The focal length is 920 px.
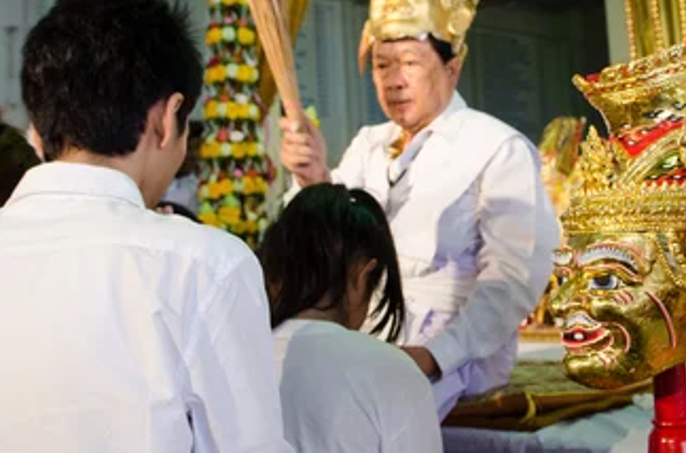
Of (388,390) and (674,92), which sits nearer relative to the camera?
(674,92)

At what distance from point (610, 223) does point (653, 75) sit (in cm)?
21

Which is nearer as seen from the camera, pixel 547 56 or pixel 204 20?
pixel 204 20

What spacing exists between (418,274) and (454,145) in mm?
352

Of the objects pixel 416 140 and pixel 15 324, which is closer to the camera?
pixel 15 324

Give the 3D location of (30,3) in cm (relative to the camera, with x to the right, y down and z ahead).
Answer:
(-173, -125, 529)

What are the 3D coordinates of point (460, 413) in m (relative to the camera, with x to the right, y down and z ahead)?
(0.29, 0.45, 2.25)

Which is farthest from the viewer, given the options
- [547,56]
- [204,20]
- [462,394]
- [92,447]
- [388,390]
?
[547,56]

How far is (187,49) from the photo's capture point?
1304mm

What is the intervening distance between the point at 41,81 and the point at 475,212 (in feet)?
4.49

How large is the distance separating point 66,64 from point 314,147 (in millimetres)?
1273

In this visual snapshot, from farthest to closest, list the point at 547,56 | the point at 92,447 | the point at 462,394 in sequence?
the point at 547,56
the point at 462,394
the point at 92,447

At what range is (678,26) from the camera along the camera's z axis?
6.61 metres

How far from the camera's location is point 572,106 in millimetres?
10546

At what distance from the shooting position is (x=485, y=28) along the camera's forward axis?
9789 mm

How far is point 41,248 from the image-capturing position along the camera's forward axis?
112 cm

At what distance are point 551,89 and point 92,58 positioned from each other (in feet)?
31.9

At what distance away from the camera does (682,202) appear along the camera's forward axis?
1.13m

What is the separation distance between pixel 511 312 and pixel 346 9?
6.02 m

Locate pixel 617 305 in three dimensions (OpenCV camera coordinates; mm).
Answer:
(331, 96, 1098)

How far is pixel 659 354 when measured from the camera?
113 centimetres

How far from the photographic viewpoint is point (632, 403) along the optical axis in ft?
7.81

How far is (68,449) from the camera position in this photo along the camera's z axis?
1100mm
